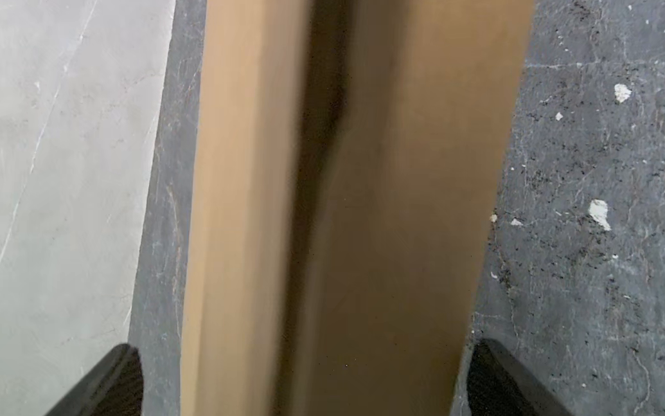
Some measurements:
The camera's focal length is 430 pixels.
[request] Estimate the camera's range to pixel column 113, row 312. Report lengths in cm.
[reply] 64.9
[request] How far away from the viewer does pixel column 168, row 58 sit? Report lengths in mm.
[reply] 535
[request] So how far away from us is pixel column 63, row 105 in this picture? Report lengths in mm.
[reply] 515
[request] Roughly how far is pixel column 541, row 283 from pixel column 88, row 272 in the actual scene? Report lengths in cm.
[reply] 58.2
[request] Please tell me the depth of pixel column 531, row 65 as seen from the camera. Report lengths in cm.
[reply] 22.5
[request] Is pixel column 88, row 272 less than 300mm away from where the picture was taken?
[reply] No.
